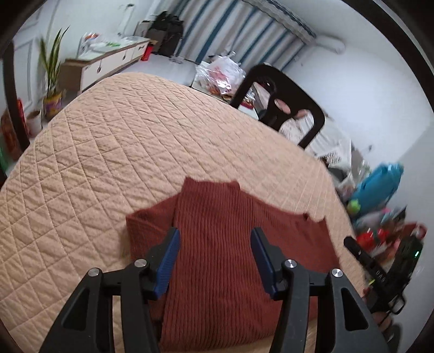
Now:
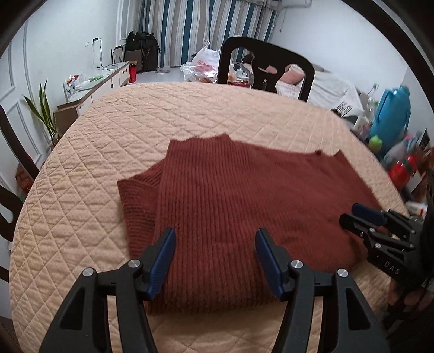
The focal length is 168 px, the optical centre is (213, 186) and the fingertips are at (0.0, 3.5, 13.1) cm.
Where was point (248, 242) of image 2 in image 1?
[243, 300]
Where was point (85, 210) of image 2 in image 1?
[80, 231]
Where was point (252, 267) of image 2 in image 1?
[243, 322]
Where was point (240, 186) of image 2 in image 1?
[242, 247]
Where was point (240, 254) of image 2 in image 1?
[236, 310]
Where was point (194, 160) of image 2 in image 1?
[207, 209]
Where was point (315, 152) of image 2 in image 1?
[303, 214]
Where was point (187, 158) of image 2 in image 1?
[201, 206]
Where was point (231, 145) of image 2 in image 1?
[240, 198]
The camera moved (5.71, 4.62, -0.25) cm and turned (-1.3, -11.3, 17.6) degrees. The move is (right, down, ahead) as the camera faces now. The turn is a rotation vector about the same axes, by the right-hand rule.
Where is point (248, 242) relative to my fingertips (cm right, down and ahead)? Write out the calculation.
Match in image 1: (243, 300)
Lens distortion: too large to triangulate
Depth by eye ≈ 13.1 cm
Right of the camera ≈ 2.9 cm
Down from the camera ≈ 4.5 cm
From the fingertips = (right, down, depth) - fingertips = (2.9, 4.5, 13.1) - (0.0, 3.5, 13.1) = (2.9, 1.0, 0.0) cm
Between the fingers? maybe
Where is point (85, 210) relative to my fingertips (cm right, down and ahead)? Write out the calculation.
Match in image 1: (80, 231)
Lens distortion: too large to triangulate
Depth by eye ≈ 14.2 cm
Right of the camera ≈ -14.1 cm
Down from the camera ≈ 2.5 cm
From the fingertips = (right, down, depth) - fingertips = (-14.1, 2.5, 14.2) - (0.0, 3.5, 13.1) = (-14.1, -1.0, 1.1) cm
Between the fingers? no
